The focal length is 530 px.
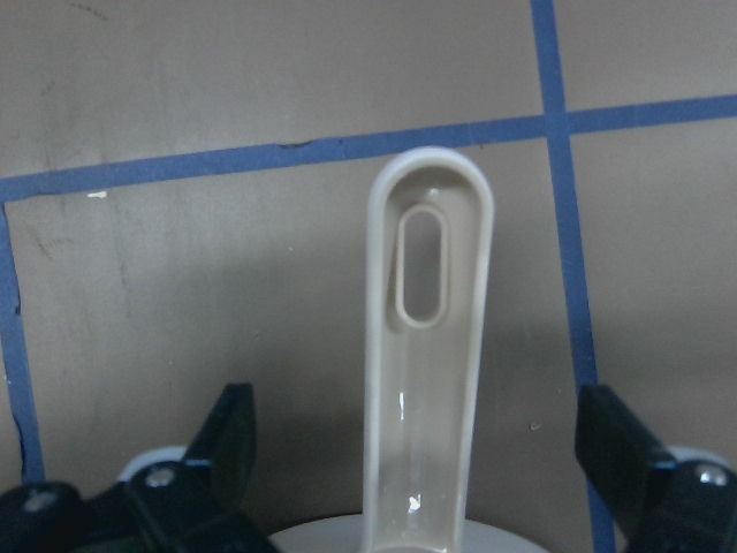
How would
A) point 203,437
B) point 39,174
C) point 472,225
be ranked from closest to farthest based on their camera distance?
point 203,437 → point 472,225 → point 39,174

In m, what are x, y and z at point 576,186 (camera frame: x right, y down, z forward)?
(0.085, -0.037, 0.224)

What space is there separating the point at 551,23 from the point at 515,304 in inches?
4.69

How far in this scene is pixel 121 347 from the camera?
8.62 inches

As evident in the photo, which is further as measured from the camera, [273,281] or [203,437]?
[273,281]

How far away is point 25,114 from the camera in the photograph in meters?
0.22

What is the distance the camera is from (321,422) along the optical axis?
0.724ft

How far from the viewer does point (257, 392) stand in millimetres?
220

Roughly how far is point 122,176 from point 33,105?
46mm

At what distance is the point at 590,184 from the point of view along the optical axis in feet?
0.73

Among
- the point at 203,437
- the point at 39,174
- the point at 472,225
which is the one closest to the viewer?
the point at 203,437

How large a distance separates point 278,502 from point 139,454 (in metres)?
0.06

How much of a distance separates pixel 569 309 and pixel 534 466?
0.07m

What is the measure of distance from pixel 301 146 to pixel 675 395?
0.19m

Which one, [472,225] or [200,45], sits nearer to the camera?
[472,225]

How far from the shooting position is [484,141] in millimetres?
223

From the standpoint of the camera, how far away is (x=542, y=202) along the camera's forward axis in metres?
0.22

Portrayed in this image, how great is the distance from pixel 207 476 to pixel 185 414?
125mm

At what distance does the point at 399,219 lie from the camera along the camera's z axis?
0.571 feet

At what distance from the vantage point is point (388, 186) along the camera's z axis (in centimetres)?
16.4

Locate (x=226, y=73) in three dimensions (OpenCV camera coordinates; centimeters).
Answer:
(-6.1, -8.3, 22.0)

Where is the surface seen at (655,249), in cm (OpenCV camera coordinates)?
(11.9, -1.1, 22.5)

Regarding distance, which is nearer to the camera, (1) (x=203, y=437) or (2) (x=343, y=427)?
(1) (x=203, y=437)
